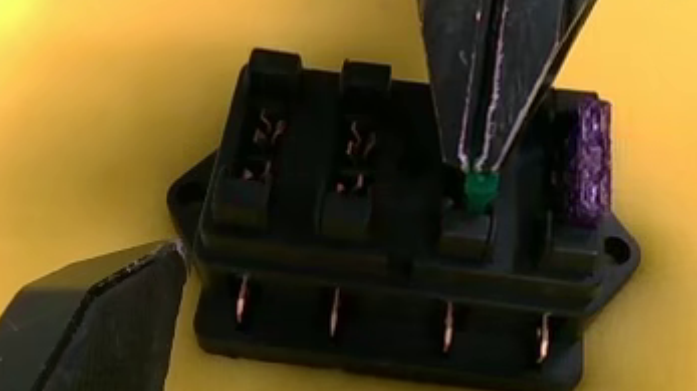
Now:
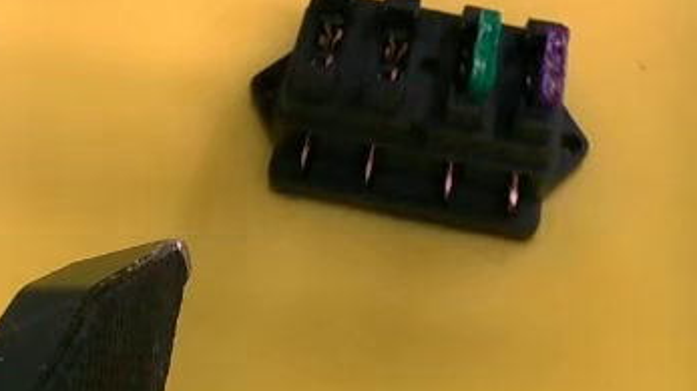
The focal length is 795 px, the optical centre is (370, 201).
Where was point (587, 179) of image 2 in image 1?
[641, 286]
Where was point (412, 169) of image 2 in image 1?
[397, 312]
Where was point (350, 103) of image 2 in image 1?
[296, 235]
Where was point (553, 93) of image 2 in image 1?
[594, 202]
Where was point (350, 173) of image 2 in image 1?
[308, 322]
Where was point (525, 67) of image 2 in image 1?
[548, 154]
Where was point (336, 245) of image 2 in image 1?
out of view
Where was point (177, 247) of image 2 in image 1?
on the gripper
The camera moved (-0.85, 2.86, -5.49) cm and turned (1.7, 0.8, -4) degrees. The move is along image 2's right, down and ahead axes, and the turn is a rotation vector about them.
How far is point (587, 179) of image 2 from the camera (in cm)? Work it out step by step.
Match in image 1: (641, 286)
Lens distortion: small
Corrected for the turn = (641, 286) rotated by (-1.7, -0.8, 4) degrees = (622, 328)
Disparity in y = 328 - 179 = 149 px
Pixels from centre = 328 - 201 = 127 px
Depth = (focal length * move down - pixels from centre * move ahead) / disparity = (795 * 2.86 - 127 * (-5.49)) / 149 = (2273.7 - (-697.23)) / 149 = 2970.93 / 149 = 19.9 cm
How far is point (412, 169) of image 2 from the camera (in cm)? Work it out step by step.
Match in image 1: (397, 312)
Lens distortion: small
Corrected for the turn = (397, 312) rotated by (-1.7, -0.8, 4) degrees = (377, 337)
Disparity in y = 337 - 169 = 168 px
Pixels from centre = 337 - 201 = 136 px
Depth = (focal length * move down - pixels from centre * move ahead) / disparity = (795 * 2.86 - 136 * (-5.49)) / 168 = (2273.7 - (-746.64)) / 168 = 3020.34 / 168 = 18.0 cm
